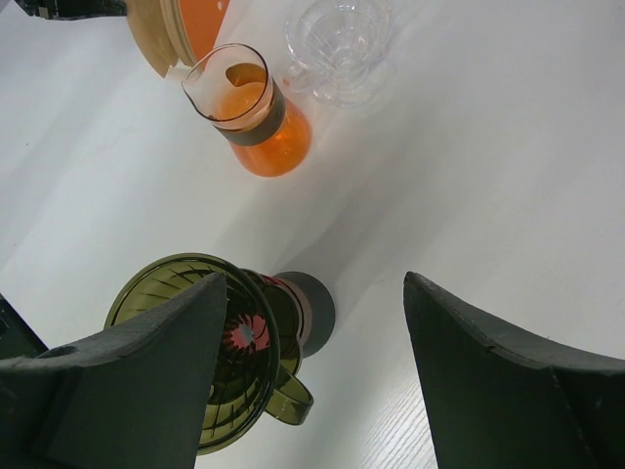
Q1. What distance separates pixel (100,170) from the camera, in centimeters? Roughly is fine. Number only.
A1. 49

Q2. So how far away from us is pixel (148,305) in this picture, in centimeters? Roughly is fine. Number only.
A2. 22

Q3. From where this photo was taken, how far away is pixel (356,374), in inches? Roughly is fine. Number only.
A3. 15

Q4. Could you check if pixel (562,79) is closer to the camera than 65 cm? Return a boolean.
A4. true

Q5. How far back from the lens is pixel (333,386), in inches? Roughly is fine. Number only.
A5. 15

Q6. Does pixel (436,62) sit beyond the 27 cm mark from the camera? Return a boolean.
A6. true

